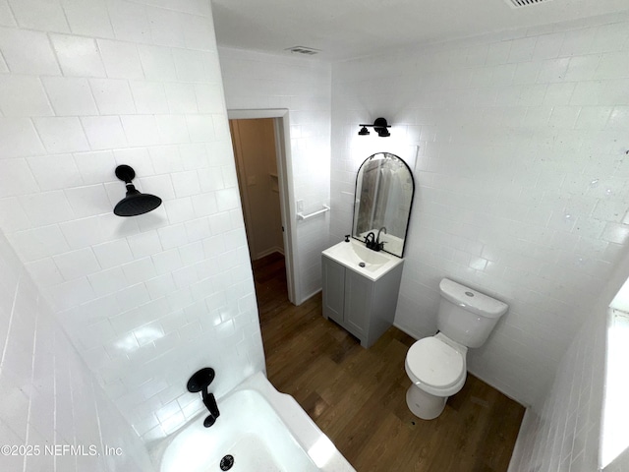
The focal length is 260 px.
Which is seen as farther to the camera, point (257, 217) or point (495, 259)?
point (257, 217)

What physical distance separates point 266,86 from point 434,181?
1410mm

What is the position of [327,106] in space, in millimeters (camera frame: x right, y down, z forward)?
(119, -1154, 2297)

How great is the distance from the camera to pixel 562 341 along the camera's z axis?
160cm

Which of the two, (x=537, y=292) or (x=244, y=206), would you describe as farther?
(x=244, y=206)

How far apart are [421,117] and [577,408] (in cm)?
173

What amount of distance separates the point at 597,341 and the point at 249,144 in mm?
3247

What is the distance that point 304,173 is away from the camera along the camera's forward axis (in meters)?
2.34

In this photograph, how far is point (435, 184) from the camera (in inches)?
73.1

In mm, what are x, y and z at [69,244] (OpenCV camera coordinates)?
(-956, 33, 1003)

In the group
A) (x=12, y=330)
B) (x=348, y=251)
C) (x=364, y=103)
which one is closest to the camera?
(x=12, y=330)

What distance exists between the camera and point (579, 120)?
127 cm

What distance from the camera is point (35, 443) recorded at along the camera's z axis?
0.54m

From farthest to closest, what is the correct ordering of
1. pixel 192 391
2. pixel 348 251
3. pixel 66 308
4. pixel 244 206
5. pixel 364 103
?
1. pixel 244 206
2. pixel 348 251
3. pixel 364 103
4. pixel 192 391
5. pixel 66 308

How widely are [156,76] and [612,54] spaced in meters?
1.96

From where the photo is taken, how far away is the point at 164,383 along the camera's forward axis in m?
1.45

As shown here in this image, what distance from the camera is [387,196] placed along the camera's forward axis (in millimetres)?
2172

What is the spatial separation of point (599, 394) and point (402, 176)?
1.55 m

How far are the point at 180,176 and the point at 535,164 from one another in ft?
6.14

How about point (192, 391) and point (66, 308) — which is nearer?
point (66, 308)

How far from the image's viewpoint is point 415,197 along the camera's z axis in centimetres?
200

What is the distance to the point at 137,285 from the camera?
1.20 m

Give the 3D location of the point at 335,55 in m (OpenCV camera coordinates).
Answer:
(0.16, -1.35, 1.92)
